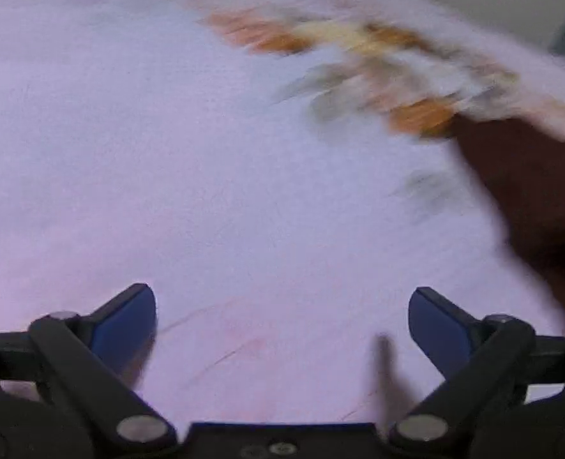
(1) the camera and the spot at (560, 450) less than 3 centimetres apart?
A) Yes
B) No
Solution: B)
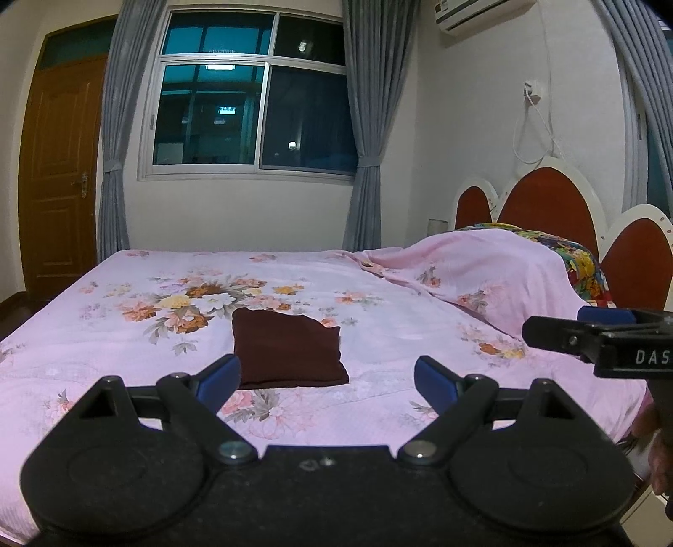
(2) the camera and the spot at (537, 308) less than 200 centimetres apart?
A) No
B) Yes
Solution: B)
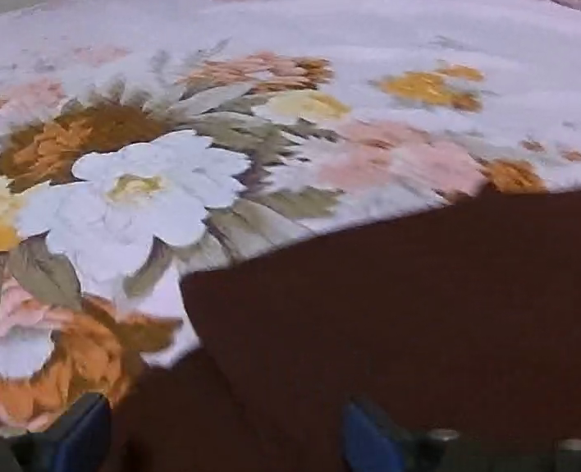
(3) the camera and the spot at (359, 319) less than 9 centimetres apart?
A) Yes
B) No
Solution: B)
